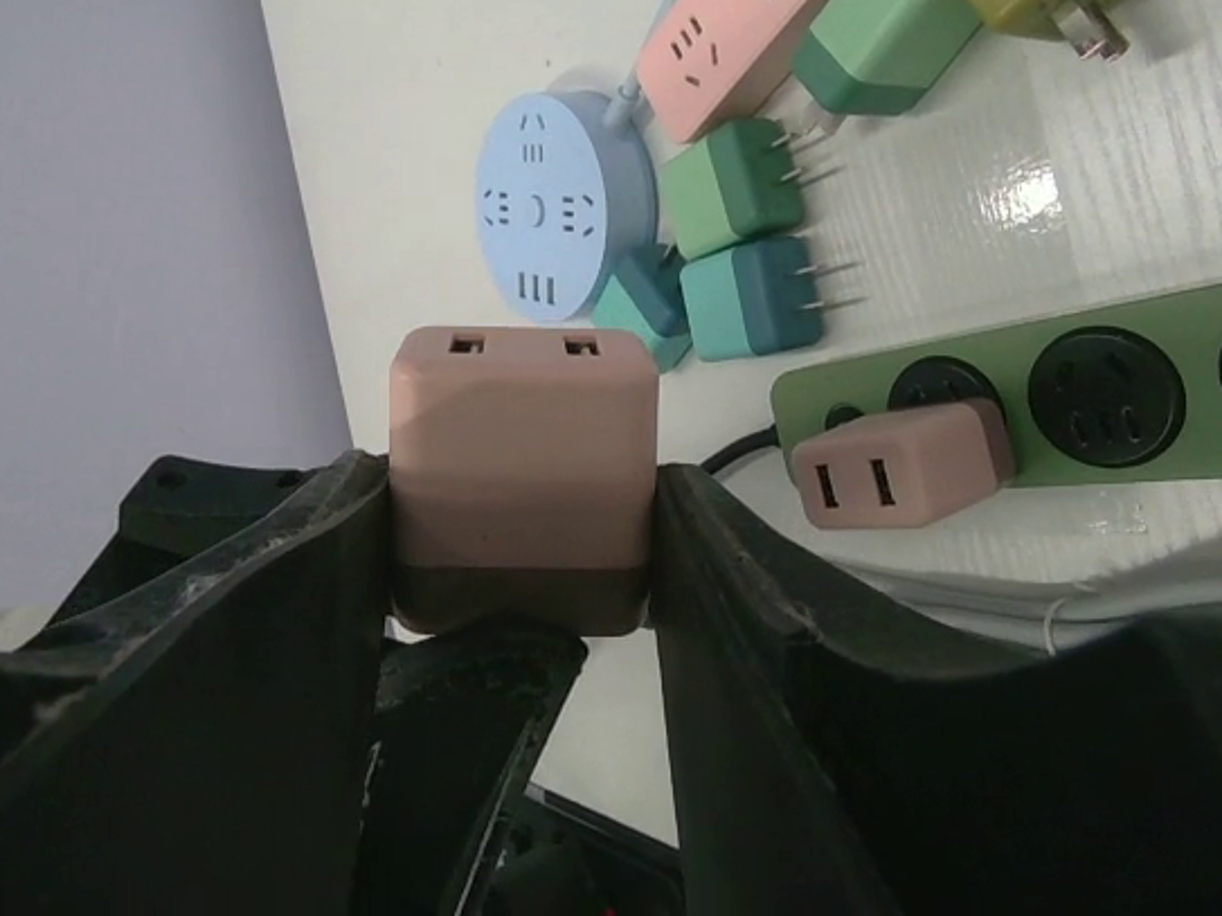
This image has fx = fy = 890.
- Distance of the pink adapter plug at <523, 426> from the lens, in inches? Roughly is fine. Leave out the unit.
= 5
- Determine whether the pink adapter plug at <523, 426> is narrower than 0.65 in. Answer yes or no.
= no
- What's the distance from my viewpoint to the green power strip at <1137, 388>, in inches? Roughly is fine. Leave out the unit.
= 8
